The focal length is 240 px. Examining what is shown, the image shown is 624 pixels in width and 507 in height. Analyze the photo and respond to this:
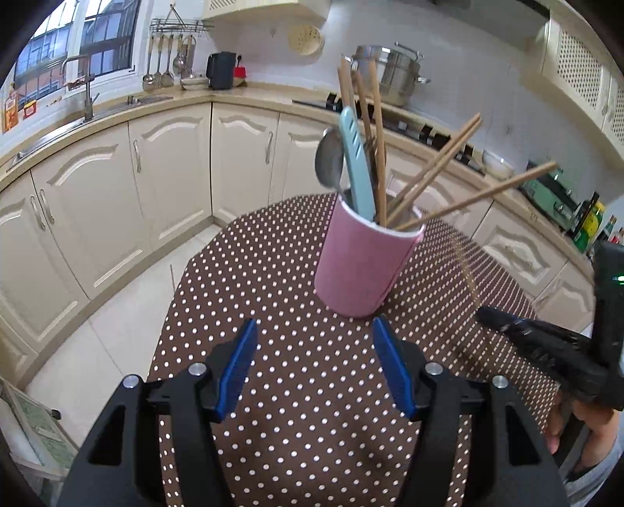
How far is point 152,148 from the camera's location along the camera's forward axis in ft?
2.415

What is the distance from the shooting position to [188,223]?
3.828 ft

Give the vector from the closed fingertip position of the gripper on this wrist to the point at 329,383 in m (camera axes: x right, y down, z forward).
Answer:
(0.013, 0.069, 0.054)

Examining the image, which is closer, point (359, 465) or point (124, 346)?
point (359, 465)

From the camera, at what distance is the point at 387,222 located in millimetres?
214

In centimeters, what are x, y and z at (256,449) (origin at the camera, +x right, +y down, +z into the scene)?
(-4.2, 13.7, 13.2)

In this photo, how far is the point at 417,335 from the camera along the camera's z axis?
9.27 inches

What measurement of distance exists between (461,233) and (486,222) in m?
0.323

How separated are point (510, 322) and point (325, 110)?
0.820m

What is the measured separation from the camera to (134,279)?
37.66 inches

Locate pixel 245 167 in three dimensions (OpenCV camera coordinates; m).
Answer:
(-0.312, -0.425, 1.000)

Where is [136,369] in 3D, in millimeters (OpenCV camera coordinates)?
(-700, 428, 682)

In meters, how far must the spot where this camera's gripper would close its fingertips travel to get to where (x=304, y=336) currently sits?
0.090

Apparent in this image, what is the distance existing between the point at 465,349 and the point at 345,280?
6.92 inches

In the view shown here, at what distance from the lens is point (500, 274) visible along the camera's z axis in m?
0.363

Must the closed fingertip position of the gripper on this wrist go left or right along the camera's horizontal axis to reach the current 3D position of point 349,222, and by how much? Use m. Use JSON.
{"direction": "right", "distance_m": 0.027}

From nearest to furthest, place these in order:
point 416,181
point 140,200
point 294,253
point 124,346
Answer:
point 416,181, point 294,253, point 124,346, point 140,200

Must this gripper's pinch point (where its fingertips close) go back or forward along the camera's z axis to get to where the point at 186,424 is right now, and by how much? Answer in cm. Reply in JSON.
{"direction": "back", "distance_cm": 8.3}

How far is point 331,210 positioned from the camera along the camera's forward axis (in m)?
0.380

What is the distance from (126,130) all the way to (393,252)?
0.980 m

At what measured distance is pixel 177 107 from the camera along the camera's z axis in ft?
2.399

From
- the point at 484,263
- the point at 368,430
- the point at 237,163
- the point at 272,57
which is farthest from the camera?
the point at 272,57

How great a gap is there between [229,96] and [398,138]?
72.7cm

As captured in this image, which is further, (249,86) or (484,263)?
(249,86)

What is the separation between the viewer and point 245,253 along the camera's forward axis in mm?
274

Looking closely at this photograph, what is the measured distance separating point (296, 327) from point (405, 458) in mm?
159

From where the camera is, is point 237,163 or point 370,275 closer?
point 370,275
